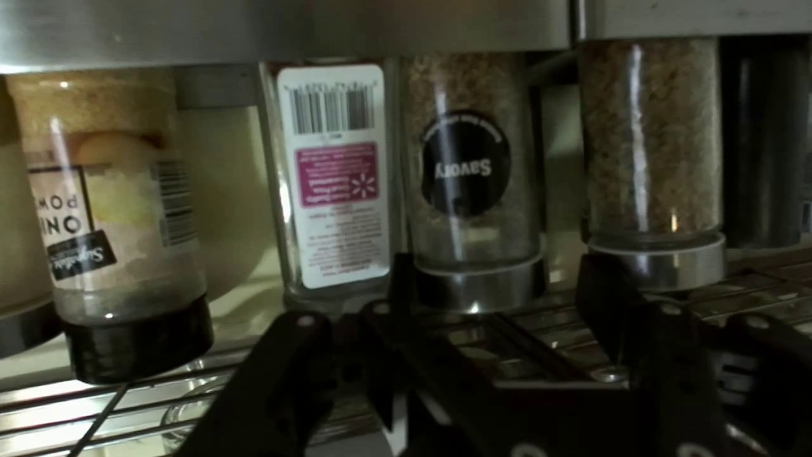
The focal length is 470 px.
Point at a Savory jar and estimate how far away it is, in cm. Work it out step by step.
Pixel: (476, 191)
Opposite edges: (405, 188), (536, 176)
Apparent size = √((536 - 405)² + (188 - 176)²) = 132 px
Actual size ≈ 4.1 cm
Distance = focal length × actual size / apparent size = 470 × 4.1 / 132 = 14.6 cm
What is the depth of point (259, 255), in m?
0.198
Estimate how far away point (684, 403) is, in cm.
8.1
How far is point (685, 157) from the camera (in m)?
0.144
